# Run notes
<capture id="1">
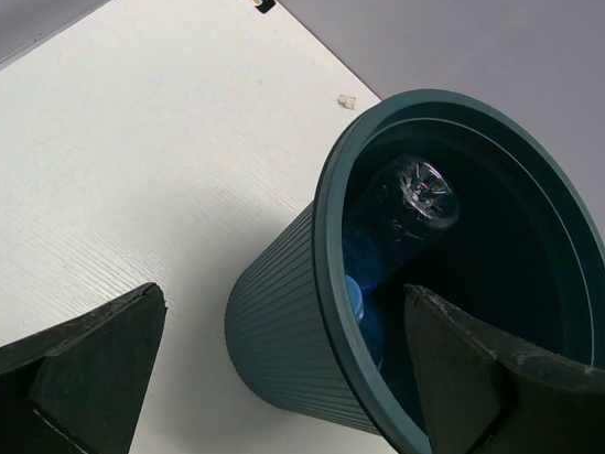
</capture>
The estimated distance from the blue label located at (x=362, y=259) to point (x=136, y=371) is 21.9 centimetres.
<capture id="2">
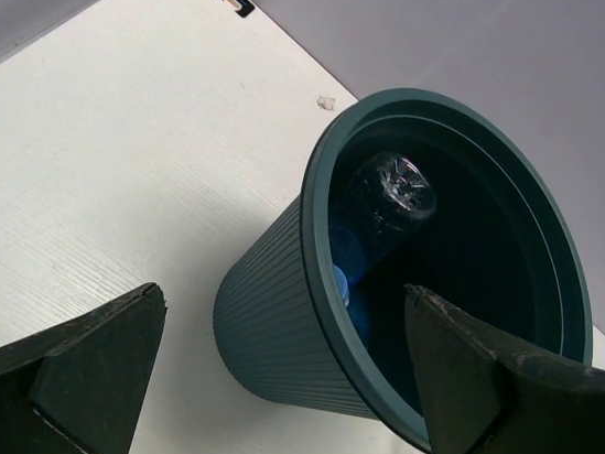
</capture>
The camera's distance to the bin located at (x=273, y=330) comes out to 28.1 centimetres.
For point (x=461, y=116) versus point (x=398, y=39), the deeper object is point (x=398, y=39).
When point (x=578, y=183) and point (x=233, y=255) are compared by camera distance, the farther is point (x=578, y=183).
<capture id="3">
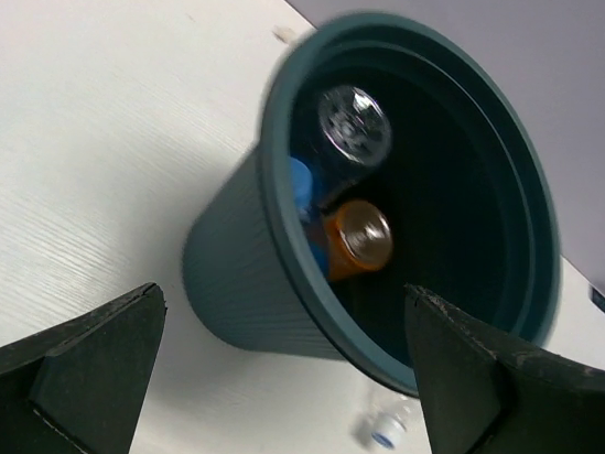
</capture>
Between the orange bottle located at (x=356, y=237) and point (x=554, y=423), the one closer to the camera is point (x=554, y=423).
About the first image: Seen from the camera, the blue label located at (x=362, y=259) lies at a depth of 31.9 centimetres.
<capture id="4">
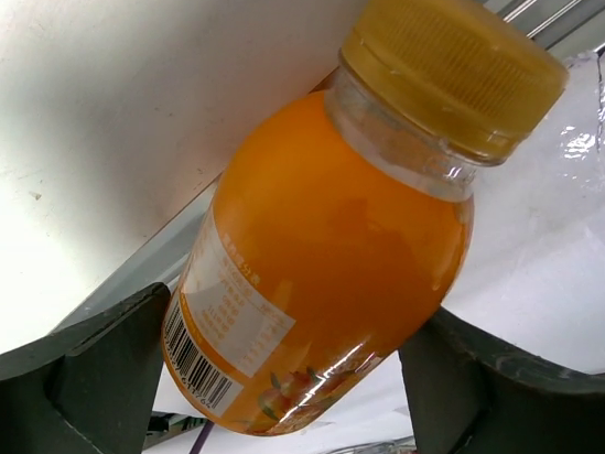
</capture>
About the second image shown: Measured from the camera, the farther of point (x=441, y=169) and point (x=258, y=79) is point (x=258, y=79).
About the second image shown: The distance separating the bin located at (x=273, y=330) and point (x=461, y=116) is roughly 19.7 centimetres.
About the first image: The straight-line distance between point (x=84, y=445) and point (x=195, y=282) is 32.2 centimetres.
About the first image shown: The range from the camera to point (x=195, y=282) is 40.9 centimetres.
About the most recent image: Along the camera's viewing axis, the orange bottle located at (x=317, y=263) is 8.5 centimetres out.
